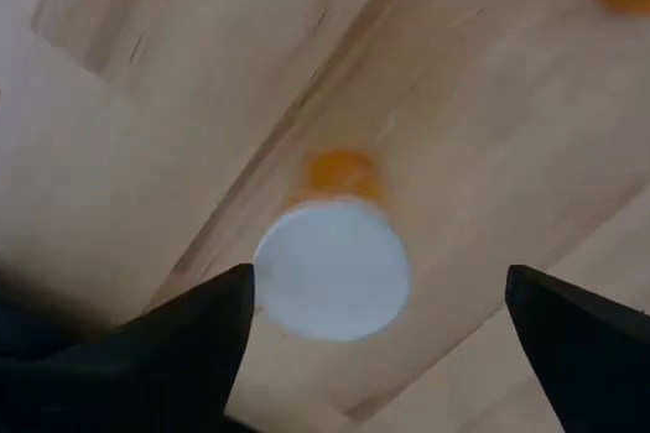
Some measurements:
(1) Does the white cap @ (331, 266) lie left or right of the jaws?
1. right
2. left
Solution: 2
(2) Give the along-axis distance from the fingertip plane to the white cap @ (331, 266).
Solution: 6 millimeters
